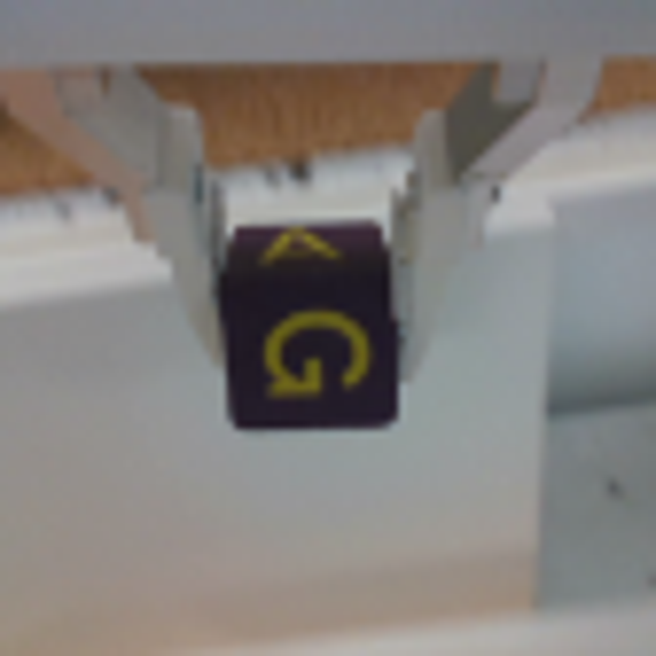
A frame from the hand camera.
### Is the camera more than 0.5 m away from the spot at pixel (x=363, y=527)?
Nope.

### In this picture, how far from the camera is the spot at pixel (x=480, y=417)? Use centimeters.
The spot at pixel (x=480, y=417) sits about 33.6 cm away.

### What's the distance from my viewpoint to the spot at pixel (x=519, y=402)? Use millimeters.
About 333 mm from the camera.

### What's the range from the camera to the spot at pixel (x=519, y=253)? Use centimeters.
28.8 cm from the camera.

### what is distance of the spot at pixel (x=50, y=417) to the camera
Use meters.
The spot at pixel (x=50, y=417) sits about 0.312 m away.

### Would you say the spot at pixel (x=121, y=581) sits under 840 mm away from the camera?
Yep.

